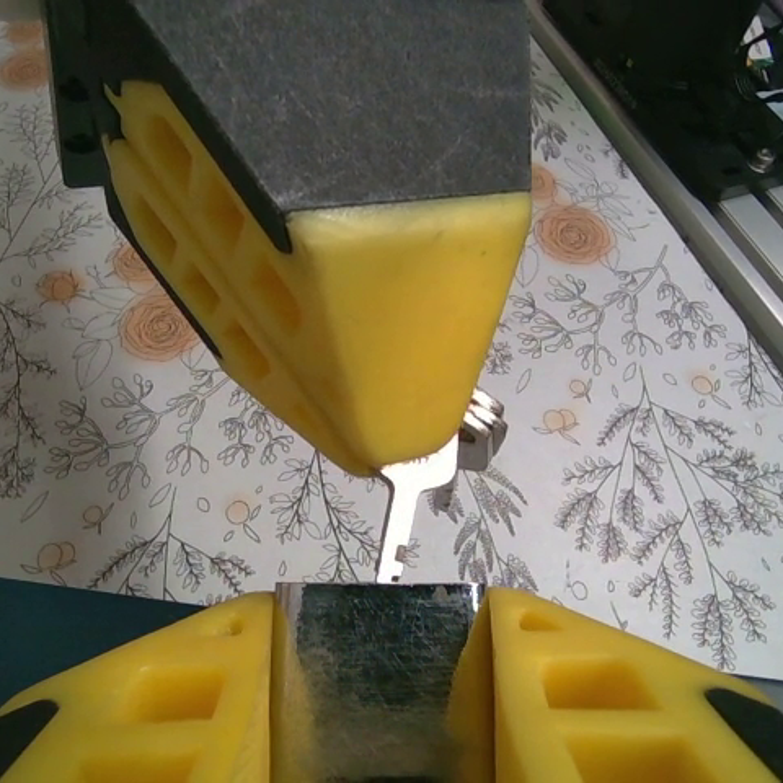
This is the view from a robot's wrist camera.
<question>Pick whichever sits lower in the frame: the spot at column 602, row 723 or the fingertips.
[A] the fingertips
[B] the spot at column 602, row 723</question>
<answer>[B]</answer>
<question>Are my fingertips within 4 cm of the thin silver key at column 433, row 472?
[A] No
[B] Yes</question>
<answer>[B]</answer>
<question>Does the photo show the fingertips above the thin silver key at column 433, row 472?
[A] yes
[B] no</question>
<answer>[B]</answer>
